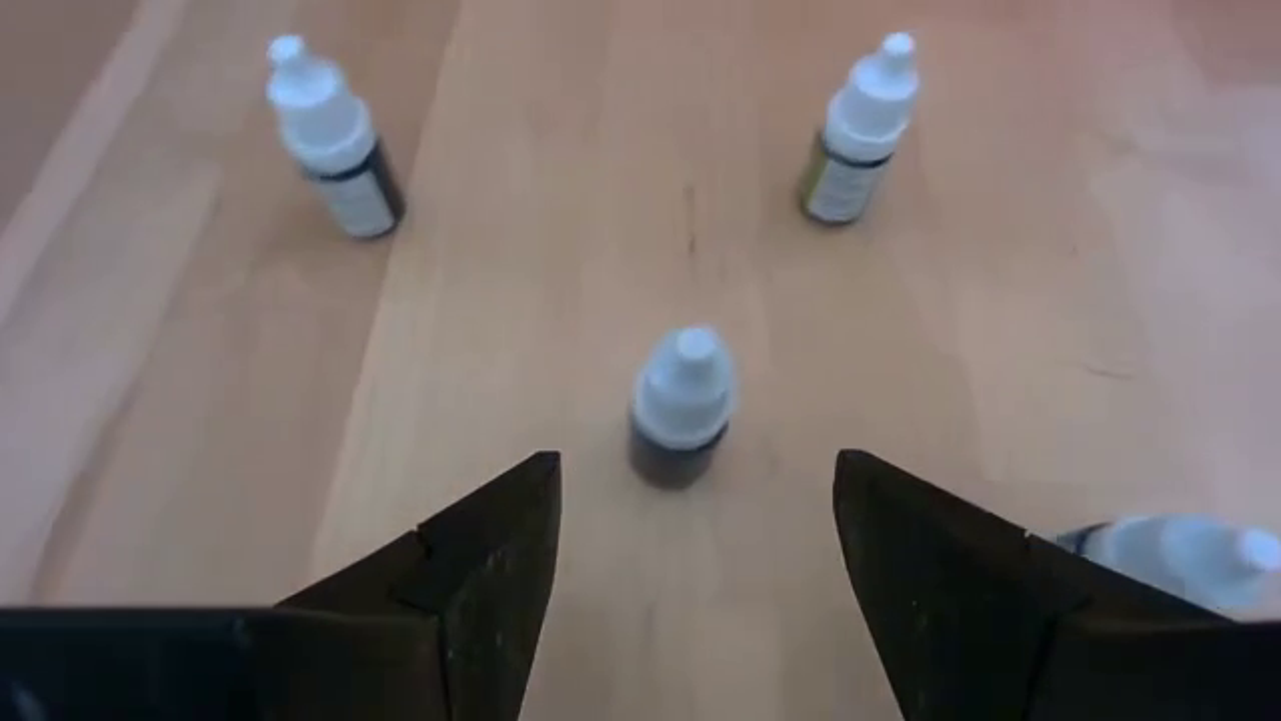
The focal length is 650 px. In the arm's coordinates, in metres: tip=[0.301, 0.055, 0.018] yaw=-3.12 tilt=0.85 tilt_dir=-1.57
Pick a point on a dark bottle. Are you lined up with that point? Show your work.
Dark bottle: at (681, 397)
Spot straight below the gripper: (691, 525)
Gap right in the picture ≈ -0.005 m
Gap up in the picture ≈ 0.011 m
Picture right, in the arm's axes = (cos(yaw), sin(yaw)) = (cos(-3.12), sin(-3.12)) = (-1.000, -0.022)
Picture up, in the arm's axes = (-sin(yaw), cos(yaw)) = (0.022, -1.000)
Move = gap right × picture right + gap up × picture up = -0.005 × (-1.000, -0.022) + 0.011 × (0.022, -1.000) = (0.005, -0.011) m
Target = tip + move = (0.301, 0.055) + (0.005, -0.011) = (0.306, 0.044) m
Length of the move = √(0.005² + (-0.011)²) = 0.012 m
Lined up (within 0.02 m)? 0.012 < 0.02, so yes
